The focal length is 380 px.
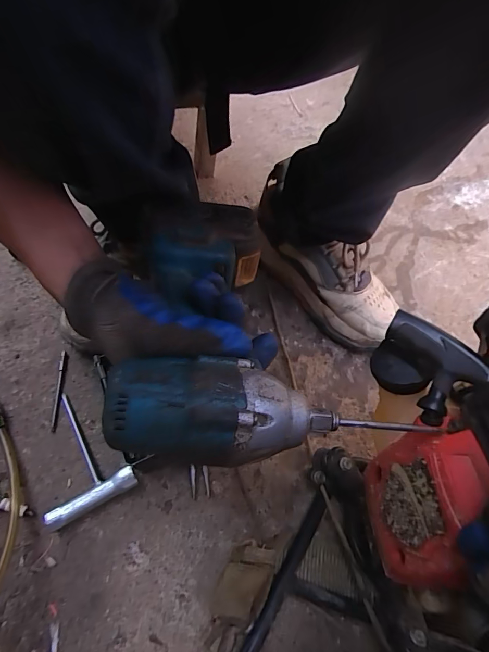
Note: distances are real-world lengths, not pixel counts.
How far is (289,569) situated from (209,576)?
7.7 centimetres

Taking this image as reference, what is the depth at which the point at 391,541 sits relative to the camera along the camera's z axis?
28.4 cm

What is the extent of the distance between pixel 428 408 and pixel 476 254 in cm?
55.8

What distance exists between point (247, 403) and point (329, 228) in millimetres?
262

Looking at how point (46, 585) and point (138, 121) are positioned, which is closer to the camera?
point (138, 121)

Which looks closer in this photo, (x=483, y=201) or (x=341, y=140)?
(x=341, y=140)

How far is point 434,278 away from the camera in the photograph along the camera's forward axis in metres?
0.672

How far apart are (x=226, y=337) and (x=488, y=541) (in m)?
0.171

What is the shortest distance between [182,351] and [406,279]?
0.519 m

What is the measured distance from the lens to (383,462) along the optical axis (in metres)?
0.309

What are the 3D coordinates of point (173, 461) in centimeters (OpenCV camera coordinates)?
(-8.0, 15.0, 40.6)

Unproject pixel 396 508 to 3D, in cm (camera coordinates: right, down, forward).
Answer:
(10.9, 13.3, 27.8)

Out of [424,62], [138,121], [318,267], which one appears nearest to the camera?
[138,121]

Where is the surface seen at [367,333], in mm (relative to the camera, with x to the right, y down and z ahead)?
(158, 11, 508)

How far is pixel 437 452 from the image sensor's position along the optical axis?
25.6 cm

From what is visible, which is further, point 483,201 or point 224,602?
point 483,201

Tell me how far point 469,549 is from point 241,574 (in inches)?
7.90

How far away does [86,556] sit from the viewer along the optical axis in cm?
34.7

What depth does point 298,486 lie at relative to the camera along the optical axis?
16.63 inches

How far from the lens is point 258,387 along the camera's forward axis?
8.76 inches

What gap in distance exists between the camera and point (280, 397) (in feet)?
0.741

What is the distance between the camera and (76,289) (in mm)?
259

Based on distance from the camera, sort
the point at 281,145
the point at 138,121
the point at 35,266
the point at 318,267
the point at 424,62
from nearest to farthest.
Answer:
the point at 138,121 → the point at 35,266 → the point at 424,62 → the point at 318,267 → the point at 281,145
